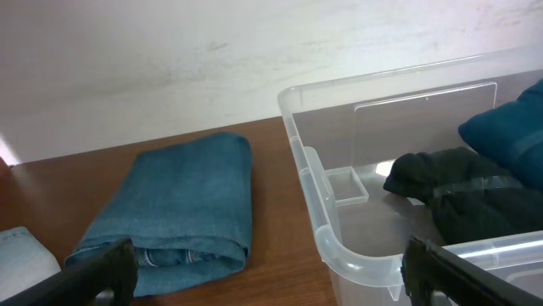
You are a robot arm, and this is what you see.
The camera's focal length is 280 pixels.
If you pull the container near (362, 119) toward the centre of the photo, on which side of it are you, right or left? left
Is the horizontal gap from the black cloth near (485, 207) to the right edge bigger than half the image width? no
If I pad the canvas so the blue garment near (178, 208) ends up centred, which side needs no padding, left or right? right
